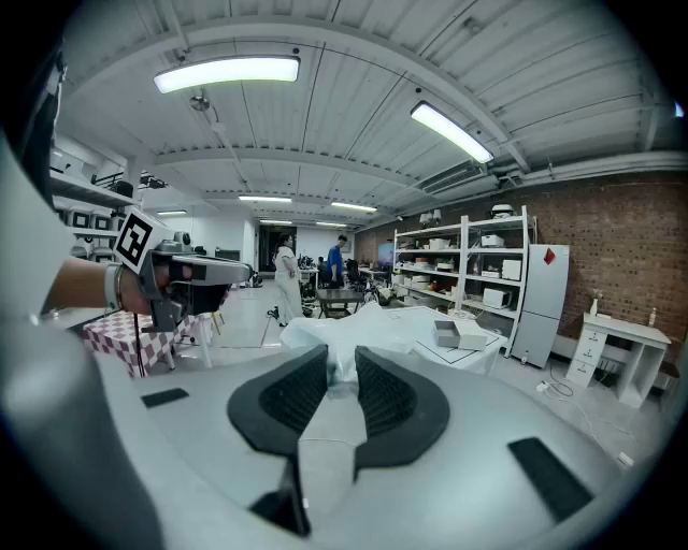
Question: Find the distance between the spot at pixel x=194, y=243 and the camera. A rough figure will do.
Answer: 4.3 metres

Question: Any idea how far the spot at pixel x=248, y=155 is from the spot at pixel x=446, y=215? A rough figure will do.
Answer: 4.0 metres

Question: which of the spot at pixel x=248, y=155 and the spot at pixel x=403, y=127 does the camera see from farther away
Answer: the spot at pixel x=248, y=155

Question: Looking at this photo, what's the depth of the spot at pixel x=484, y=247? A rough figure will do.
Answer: 2.1 metres

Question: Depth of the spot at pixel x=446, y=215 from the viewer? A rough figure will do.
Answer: 3.2 metres

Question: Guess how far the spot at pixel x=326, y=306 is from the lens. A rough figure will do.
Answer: 2.2 metres

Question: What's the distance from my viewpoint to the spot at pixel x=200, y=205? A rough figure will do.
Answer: 4.3 metres

